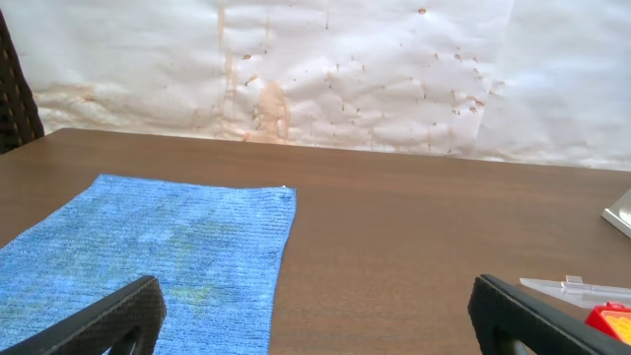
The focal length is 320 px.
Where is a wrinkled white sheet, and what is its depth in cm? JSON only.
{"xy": [353, 74], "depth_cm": 57.1}
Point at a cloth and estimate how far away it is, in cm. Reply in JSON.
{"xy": [198, 236], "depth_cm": 37.4}
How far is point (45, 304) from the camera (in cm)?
28.2
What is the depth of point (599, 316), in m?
0.283
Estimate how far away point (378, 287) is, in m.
0.328
